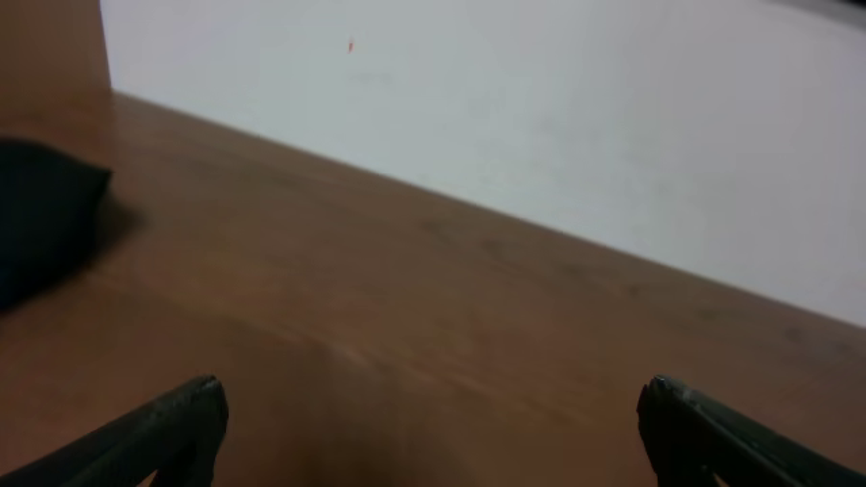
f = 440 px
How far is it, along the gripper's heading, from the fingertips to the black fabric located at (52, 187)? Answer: 25.3 cm
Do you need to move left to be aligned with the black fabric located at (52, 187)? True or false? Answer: true
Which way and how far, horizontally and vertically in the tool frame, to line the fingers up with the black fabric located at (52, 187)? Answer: 30.0 cm to the left / 3.7 cm down
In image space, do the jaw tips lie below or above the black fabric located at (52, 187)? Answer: below
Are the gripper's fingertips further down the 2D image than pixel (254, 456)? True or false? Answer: false
